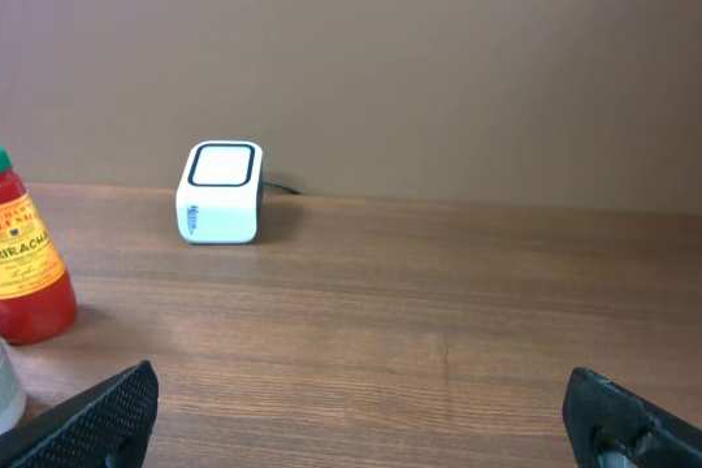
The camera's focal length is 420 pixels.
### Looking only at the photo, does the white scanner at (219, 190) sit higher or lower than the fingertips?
The white scanner at (219, 190) is higher in the photo.

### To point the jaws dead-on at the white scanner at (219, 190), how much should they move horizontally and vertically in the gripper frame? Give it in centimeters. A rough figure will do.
Move 16 centimeters to the left and 8 centimeters down.

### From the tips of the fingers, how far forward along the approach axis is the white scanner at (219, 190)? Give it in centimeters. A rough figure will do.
Close to 38 centimeters.

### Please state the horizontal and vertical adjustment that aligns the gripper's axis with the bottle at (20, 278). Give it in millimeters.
Aligning the claw with the bottle at (20, 278) in the tool frame takes 257 millimeters to the left and 90 millimeters down.

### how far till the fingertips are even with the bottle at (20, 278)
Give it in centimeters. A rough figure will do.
Close to 20 centimeters.

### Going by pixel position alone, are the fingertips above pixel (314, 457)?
Yes.

